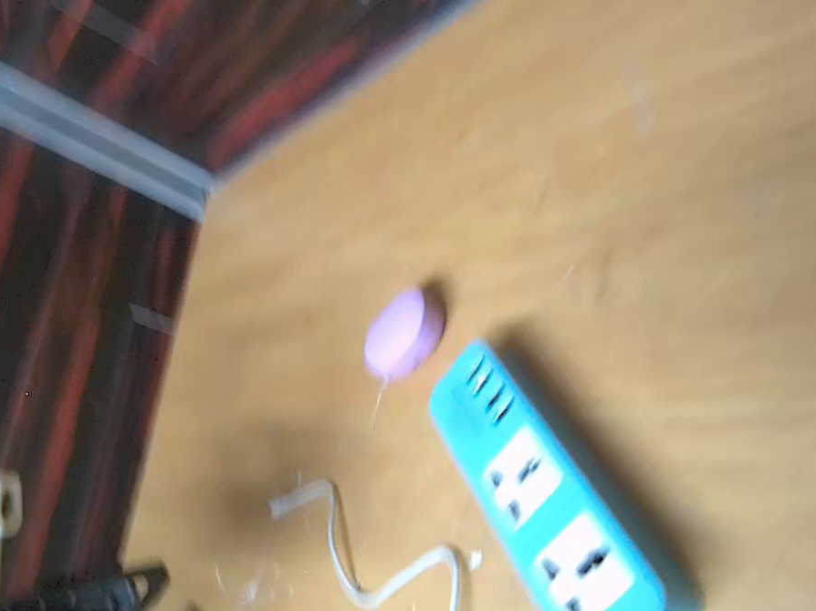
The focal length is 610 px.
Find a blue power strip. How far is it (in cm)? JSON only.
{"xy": [612, 591], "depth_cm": 24.5}
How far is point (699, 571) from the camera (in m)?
0.25
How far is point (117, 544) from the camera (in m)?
0.84
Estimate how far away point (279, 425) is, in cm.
54.0
